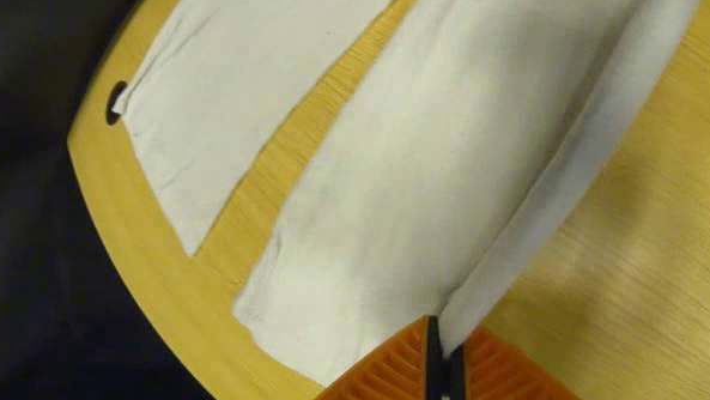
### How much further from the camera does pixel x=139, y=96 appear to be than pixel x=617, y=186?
7.7 inches

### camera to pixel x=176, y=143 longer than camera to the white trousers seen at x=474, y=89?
yes

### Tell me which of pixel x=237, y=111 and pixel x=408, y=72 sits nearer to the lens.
pixel x=408, y=72

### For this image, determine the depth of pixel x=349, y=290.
8.9 inches

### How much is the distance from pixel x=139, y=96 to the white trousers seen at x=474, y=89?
13.8 inches

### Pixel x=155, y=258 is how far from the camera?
13.0 inches

